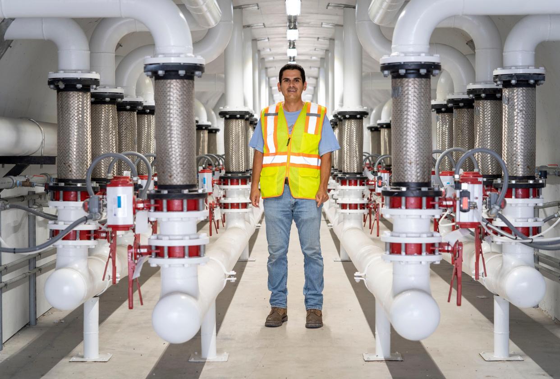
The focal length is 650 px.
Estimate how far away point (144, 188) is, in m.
3.998
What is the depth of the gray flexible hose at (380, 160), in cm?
793.0
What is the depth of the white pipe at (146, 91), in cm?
712.5
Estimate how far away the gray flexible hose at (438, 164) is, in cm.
441.0
